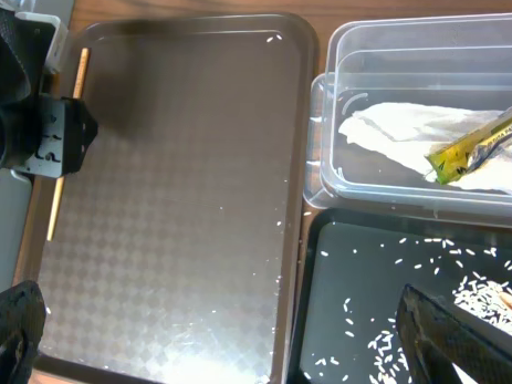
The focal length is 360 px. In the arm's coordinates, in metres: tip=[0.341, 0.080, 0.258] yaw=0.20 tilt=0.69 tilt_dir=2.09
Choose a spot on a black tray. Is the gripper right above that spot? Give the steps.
Black tray: pixel (363, 277)
Where the gripper would land: (285, 279)
Gap right in the picture ≈ 0.071 m
Gap up in the picture ≈ 0.003 m
Picture right, in the arm's axes = (cos(yaw), sin(yaw)) = (cos(0.20), sin(0.20)) = (0.980, 0.199)
Picture up, in the arm's axes = (-sin(yaw), cos(yaw)) = (-0.199, 0.980)
Move = gap right × picture right + gap up × picture up = 0.071 × (0.980, 0.199) + 0.003 × (-0.199, 0.980) = (0.069, 0.017) m
Goal = tip + move = (0.341, 0.080) + (0.069, 0.017) = (0.410, 0.097) m
Distance to move = √(0.069² + 0.017²) = 0.071 m
Lined up (within 0.02 m)? 0.071 ≥ 0.02, so no
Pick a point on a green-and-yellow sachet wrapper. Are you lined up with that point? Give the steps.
Green-and-yellow sachet wrapper: pixel (458, 158)
Where the gripper would land: (285, 279)
Gap right in the picture ≈ 0.145 m
Gap up in the picture ≈ 0.098 m
Picture right, in the arm's axes = (cos(yaw), sin(yaw)) = (cos(0.20), sin(0.20)) = (0.980, 0.199)
Picture up, in the arm's axes = (-sin(yaw), cos(yaw)) = (-0.199, 0.980)
Move = gap right × picture right + gap up × picture up = 0.145 × (0.980, 0.199) + 0.098 × (-0.199, 0.980) = (0.123, 0.125) m
Goal = tip + move = (0.341, 0.080) + (0.123, 0.125) = (0.464, 0.205) m
Distance to move = √(0.123² + 0.125²) = 0.175 m
Lined up (within 0.02 m)? 0.175 ≥ 0.02, so no
